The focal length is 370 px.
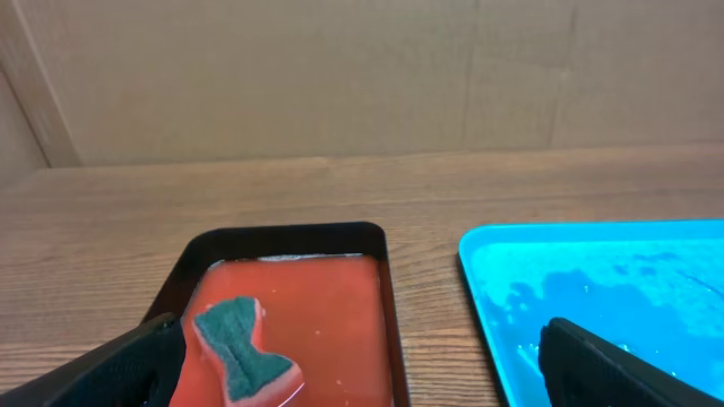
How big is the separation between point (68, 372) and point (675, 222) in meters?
0.503

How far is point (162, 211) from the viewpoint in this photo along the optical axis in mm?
483

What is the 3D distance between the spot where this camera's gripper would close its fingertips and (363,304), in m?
0.231

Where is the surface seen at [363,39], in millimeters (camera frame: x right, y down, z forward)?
(0, -245, 542)

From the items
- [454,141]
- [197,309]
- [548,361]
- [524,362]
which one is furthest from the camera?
[454,141]

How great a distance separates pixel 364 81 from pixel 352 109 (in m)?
0.047

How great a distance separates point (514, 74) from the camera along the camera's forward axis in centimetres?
56.6

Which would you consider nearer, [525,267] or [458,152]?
[525,267]

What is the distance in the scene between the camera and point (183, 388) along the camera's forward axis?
258 mm

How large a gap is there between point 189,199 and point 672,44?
2.445 feet

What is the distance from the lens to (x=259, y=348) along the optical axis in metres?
0.277

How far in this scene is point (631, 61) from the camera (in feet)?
1.831

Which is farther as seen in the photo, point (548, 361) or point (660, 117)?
point (660, 117)

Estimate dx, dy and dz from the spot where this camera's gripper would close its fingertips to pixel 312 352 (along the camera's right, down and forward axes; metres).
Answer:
(-0.038, 0.079, 0.186)

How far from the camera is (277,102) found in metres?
0.585

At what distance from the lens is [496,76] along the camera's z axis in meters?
0.568

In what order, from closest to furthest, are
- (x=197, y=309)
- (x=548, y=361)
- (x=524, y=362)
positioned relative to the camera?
(x=548, y=361) < (x=524, y=362) < (x=197, y=309)

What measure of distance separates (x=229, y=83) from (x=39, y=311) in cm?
38.3

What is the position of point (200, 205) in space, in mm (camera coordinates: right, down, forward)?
(-219, 1, 494)

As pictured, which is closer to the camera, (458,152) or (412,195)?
(412,195)

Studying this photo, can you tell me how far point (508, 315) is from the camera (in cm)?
30.4

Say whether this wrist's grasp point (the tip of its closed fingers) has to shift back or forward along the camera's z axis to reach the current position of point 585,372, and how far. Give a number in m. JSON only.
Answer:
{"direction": "back", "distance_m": 0.018}

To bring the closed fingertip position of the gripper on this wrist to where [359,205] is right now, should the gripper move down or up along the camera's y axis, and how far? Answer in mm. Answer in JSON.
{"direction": "up", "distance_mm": 33}

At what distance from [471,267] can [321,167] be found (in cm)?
31.0

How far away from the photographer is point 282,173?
0.570m

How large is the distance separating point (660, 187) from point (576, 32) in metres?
0.251

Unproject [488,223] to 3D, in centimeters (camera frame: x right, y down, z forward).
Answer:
(14.6, 2.2, 42.9)
